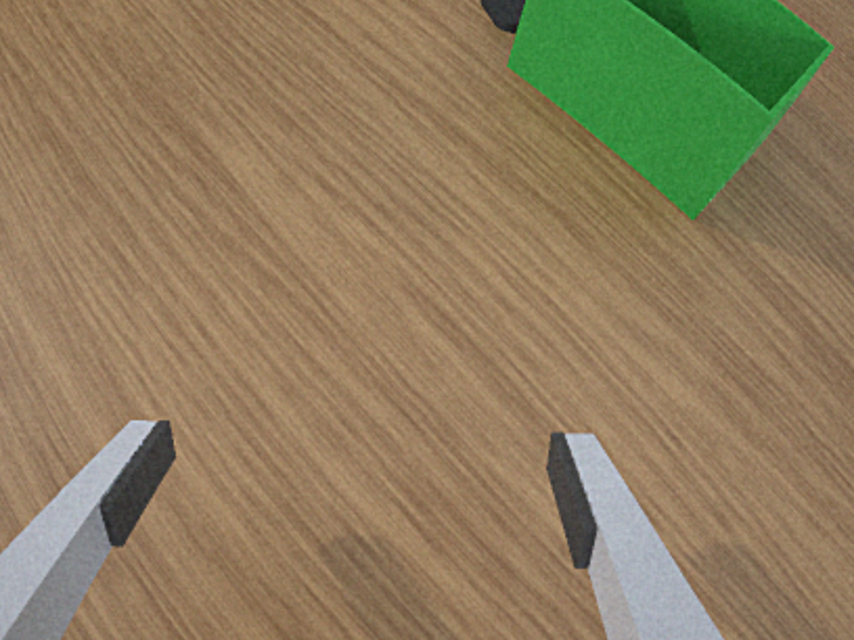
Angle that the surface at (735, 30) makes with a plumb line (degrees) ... 0°
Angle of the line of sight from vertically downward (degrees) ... 25°
